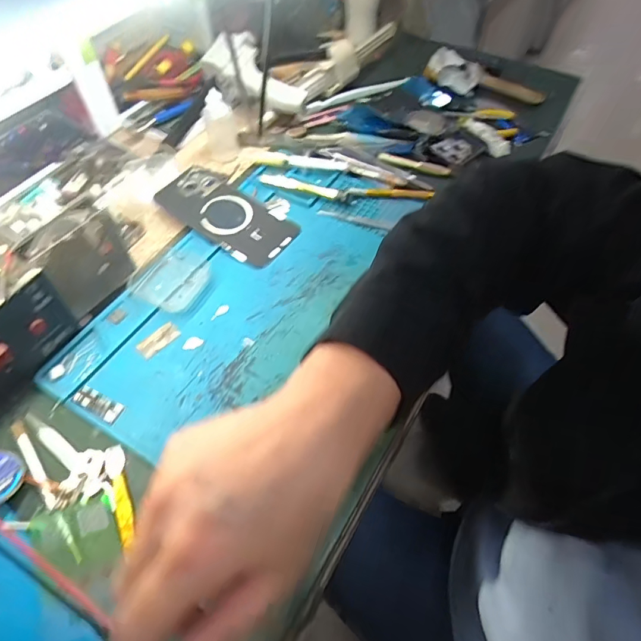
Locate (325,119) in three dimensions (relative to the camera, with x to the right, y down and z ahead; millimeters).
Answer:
(7, -264, 616)

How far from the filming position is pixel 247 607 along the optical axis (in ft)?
0.643

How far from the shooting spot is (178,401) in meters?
0.392

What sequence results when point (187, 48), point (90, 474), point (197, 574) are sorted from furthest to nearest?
point (187, 48)
point (90, 474)
point (197, 574)

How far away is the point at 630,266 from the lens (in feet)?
0.879

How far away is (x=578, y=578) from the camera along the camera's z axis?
28.1 cm

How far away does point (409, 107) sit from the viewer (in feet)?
1.924

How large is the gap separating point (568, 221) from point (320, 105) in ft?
1.413

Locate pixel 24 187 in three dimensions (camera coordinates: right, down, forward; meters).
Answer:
(-0.347, -0.155, 0.547)

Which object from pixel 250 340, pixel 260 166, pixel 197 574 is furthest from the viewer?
pixel 260 166

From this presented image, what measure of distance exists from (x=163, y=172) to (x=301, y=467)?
1.498 feet

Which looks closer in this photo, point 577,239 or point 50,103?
point 577,239

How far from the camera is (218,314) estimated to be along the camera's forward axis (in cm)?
44.1

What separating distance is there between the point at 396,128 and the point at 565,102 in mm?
224

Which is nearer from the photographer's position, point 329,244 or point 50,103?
point 329,244

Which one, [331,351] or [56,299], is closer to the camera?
[331,351]

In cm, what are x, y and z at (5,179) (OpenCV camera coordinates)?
(-36.9, -16.4, 54.8)

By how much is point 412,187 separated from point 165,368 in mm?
332

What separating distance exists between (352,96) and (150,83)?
0.908 feet

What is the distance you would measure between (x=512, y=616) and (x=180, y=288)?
15.34 inches

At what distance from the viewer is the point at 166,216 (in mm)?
518

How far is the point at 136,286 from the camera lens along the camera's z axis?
44.5cm

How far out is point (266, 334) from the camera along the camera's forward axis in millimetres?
428
